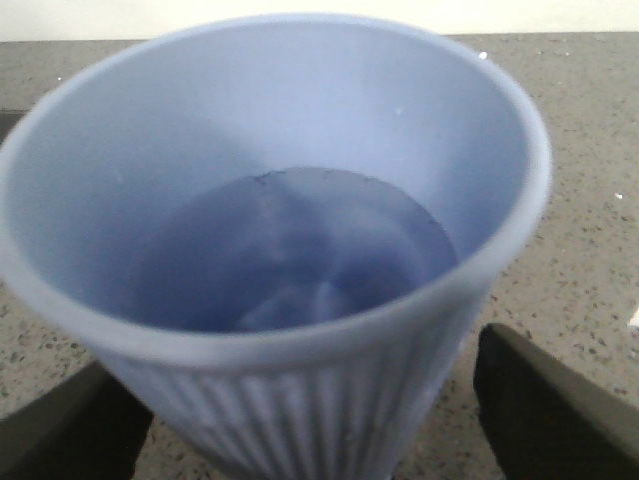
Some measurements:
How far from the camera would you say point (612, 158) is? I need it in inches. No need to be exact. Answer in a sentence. Point (612, 158) sits 9 inches from the camera.
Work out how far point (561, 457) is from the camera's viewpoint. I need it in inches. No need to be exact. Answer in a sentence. From the viewpoint of this photo, point (561, 457) is 3 inches away.
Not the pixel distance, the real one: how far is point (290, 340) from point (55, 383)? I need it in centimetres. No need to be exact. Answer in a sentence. Point (290, 340) and point (55, 383) are 14 centimetres apart.
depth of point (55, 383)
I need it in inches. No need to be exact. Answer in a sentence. The z-distance from the camera to point (55, 383) is 7 inches.
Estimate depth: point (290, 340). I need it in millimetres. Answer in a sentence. From where the picture was taken, point (290, 340) is about 63 millimetres away.
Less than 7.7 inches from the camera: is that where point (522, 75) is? No.
